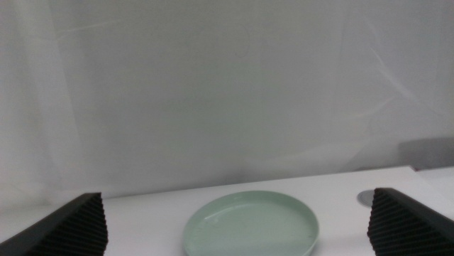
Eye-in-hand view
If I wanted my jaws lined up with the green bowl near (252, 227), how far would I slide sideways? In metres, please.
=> 0.032 meters right
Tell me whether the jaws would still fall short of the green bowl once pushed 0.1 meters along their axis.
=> yes
